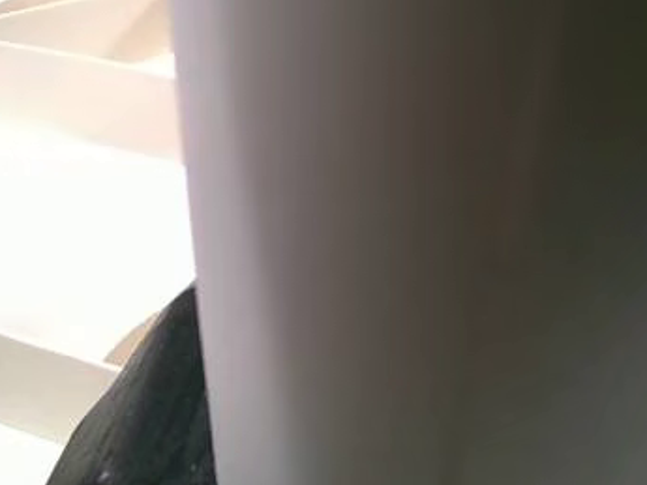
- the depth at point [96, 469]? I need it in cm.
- around 6.5 centimetres
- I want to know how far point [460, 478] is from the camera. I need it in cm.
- around 6.4 centimetres
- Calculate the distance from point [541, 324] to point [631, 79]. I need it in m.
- around 0.019 metres
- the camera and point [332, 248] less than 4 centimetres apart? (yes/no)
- no
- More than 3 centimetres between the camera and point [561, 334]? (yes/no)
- yes
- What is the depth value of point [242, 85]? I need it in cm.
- around 5.5 centimetres
